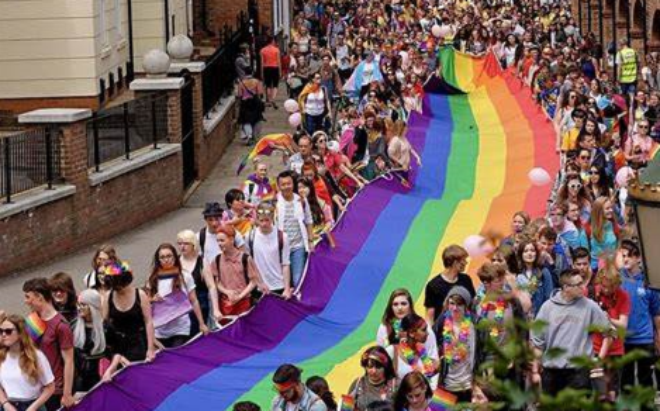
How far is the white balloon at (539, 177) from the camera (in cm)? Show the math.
Edges: (528, 176), (550, 176)
Physical size ≈ 24.4 cm
Size in pixels = 550 - 528 = 22 px
Focal length ≈ 1980 px
Distance from the camera = focal length × physical size / size in pixels = 1980 × 24.4 / 22 = 2196.0 cm
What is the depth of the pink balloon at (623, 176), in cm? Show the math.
Edges: (631, 167), (616, 185)
Physical size ≈ 22.9 cm
Size in pixels = √((631 - 616)² + (185 - 167)²) = 23 px
Distance from the camera = focal length × physical size / size in pixels = 1980 × 22.9 / 23 = 1971.4 cm
